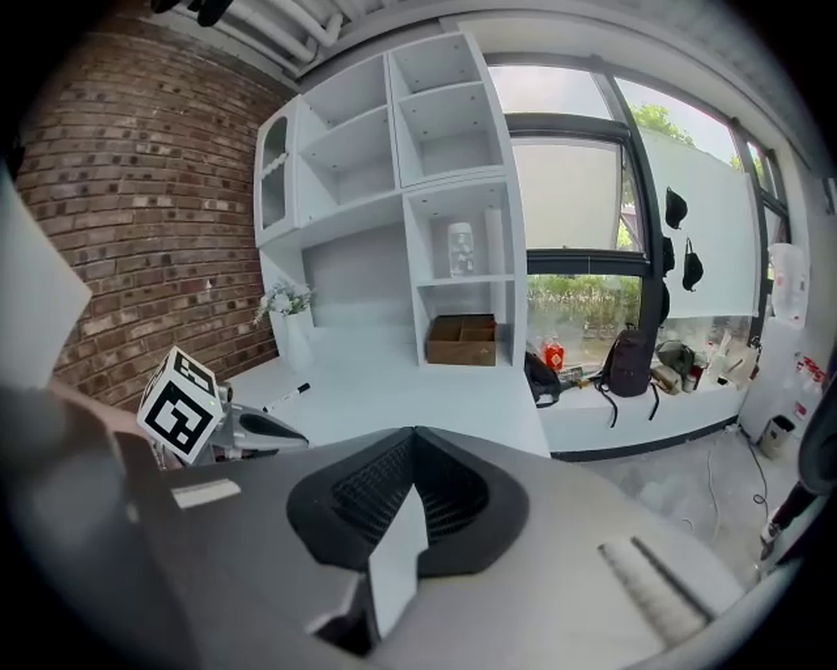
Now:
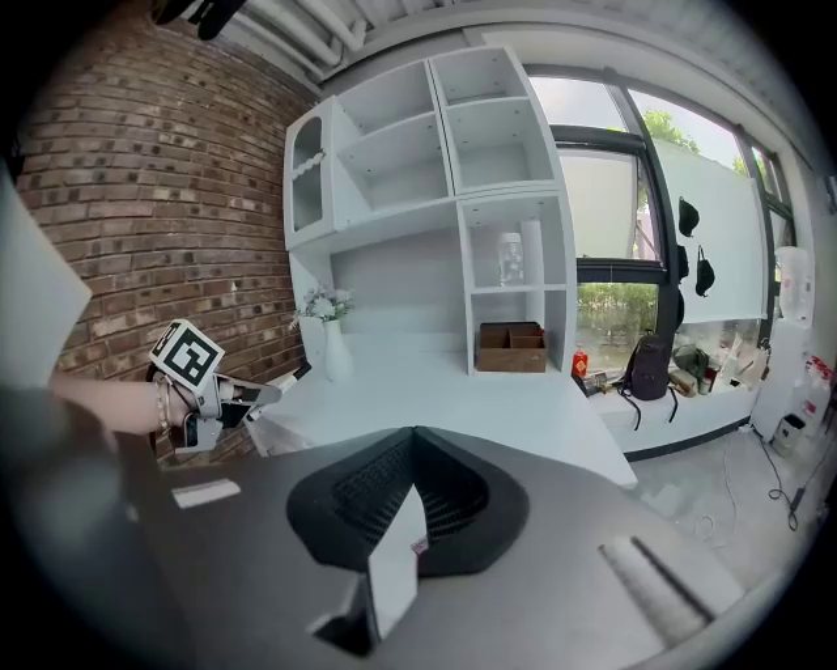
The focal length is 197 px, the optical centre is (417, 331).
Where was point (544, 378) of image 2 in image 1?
[494, 372]
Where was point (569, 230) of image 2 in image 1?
[519, 219]
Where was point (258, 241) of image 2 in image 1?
[231, 239]
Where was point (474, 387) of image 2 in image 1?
[425, 380]
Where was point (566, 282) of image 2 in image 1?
[515, 272]
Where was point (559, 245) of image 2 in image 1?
[509, 234]
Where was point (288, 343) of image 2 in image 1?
[262, 337]
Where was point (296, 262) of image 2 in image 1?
[266, 258]
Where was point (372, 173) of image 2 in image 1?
[337, 168]
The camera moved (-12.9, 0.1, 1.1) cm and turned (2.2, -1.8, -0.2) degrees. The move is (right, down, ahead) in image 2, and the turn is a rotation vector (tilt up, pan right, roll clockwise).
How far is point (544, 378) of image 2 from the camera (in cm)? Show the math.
In image 1: (494, 372)
Lens distortion: too large to triangulate
Estimated depth ≈ 48.2 cm
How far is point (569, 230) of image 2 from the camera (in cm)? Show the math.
In image 1: (519, 219)
Lens distortion: too large to triangulate
Estimated depth ≈ 39.3 cm
